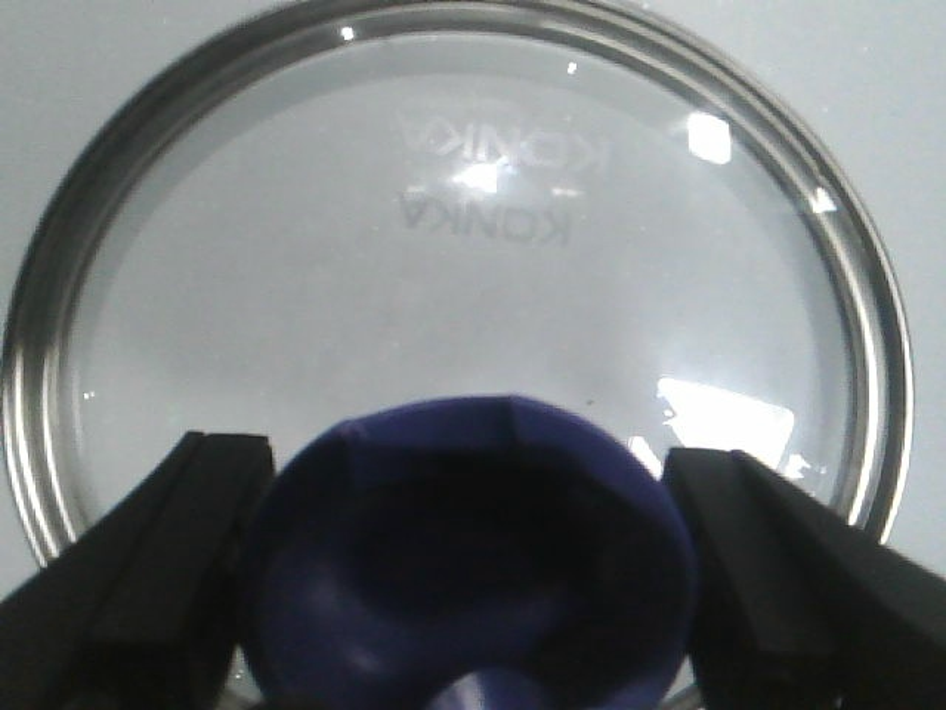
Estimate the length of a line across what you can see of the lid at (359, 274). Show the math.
Real size ≈ 17.0 cm
Opposite edges: (20, 284), (884, 260)
Size in pixels = sqrt((884 - 20)^2 + (284 - 260)^2) = 864 px
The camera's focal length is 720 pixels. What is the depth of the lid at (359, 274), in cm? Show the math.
Distance from the camera = focal length * real size / size in pixels = 720 * 17.0 / 864 = 14.2 cm
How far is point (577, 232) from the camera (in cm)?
14.6
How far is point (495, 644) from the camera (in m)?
0.089
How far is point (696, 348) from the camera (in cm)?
15.1
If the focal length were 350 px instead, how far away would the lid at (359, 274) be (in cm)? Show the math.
Distance from the camera = focal length * real size / size in pixels = 350 * 17.0 / 864 = 6.9 cm
